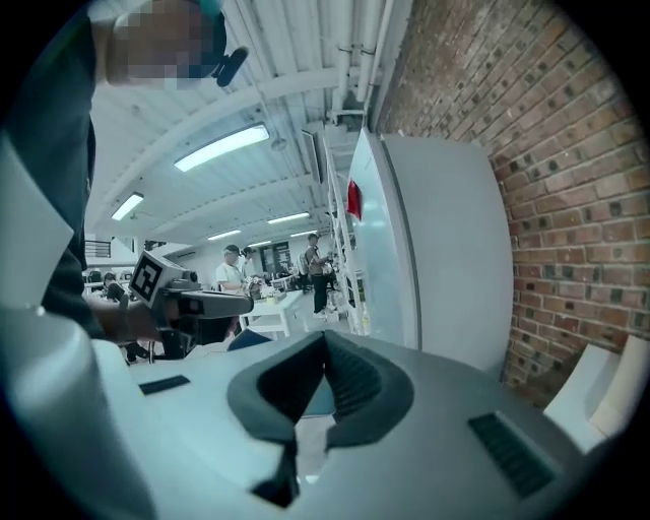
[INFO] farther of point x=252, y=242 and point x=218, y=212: Point x=252, y=242
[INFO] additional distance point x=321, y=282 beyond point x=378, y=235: 2.71 m
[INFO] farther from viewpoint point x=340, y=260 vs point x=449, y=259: Point x=340, y=260
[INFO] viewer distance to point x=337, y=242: 1.85 m
